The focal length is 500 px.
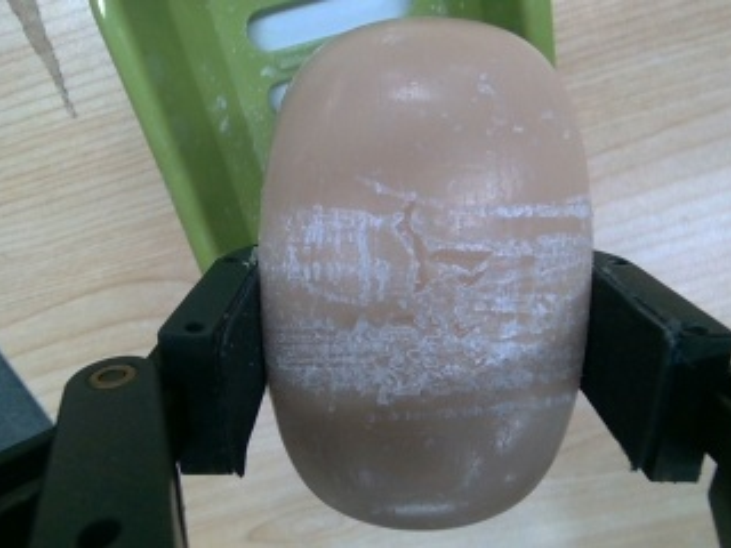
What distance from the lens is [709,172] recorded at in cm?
15.1

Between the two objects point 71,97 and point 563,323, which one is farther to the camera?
point 71,97

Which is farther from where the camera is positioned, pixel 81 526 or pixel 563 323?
pixel 563 323

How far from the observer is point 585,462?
0.664ft

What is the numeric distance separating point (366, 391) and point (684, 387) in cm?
4.6

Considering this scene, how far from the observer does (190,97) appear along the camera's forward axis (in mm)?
125

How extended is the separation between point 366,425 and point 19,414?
126.0 cm

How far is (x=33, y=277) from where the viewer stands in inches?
6.60

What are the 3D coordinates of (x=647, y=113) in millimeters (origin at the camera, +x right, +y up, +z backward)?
(83, 47, -144)

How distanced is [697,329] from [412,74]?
0.181 feet

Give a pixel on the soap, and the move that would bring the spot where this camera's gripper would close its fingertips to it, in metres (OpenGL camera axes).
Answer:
(426,268), offset (-0.002, 0.007, 0.037)

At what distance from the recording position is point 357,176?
0.073 metres

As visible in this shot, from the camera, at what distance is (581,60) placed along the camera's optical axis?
0.138m

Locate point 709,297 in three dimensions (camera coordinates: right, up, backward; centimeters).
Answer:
(11.8, -0.8, -16.9)

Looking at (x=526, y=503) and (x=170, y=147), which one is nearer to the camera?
(x=170, y=147)

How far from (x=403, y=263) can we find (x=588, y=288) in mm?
35

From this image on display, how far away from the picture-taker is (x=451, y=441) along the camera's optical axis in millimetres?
82

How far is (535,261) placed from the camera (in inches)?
3.14
